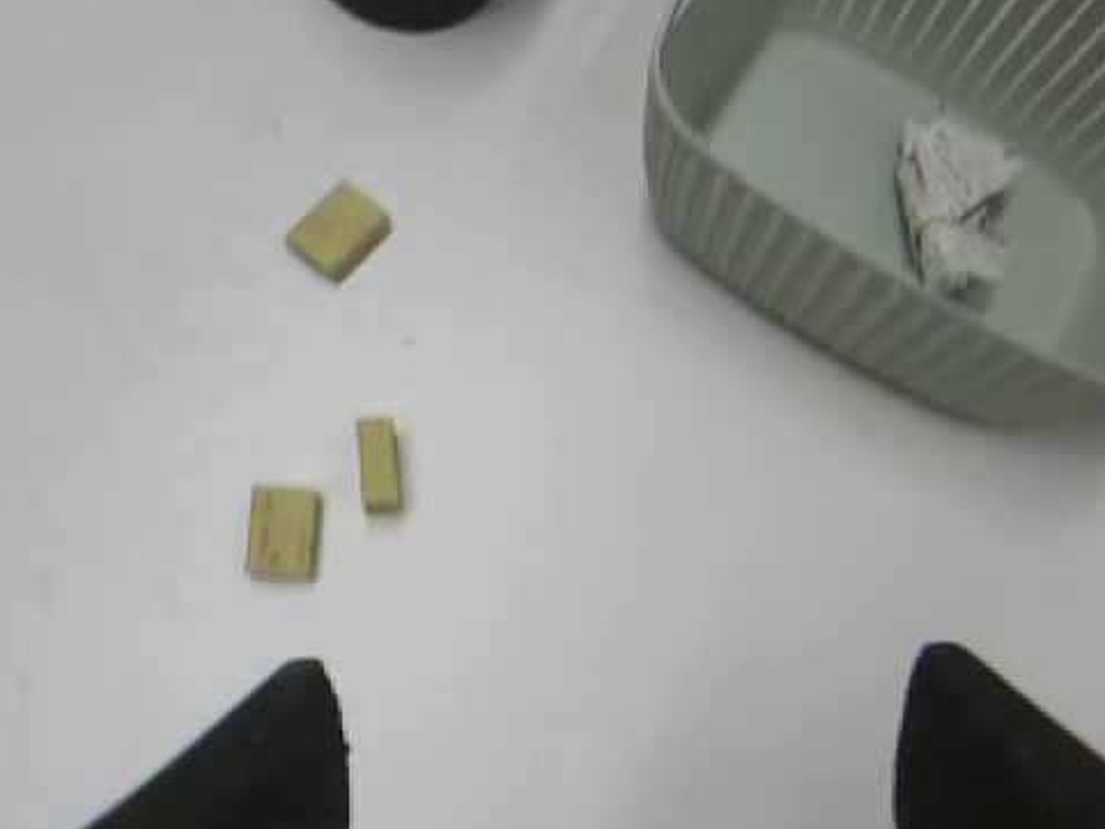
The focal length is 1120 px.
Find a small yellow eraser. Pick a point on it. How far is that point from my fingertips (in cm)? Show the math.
Where the fingertips would meet: pixel (631, 740), depth ~ 12.1 cm
Small yellow eraser: pixel (343, 230), depth ~ 39.8 cm
Ahead = object depth - fingertip depth = 39.8 - 12.1 = 27.7 cm
Right of the fingertips ~ -10.4 cm
Down from the fingertips ~ -12.2 cm
Total distance = sqrt(ahead**2 + right**2 + down**2) = sqrt(27.7**2 + (-10.4)**2 + (-12.2)**2) = 32.0 cm
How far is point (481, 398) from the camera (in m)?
0.406
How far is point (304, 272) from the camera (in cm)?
40.5
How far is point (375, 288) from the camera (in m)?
0.408
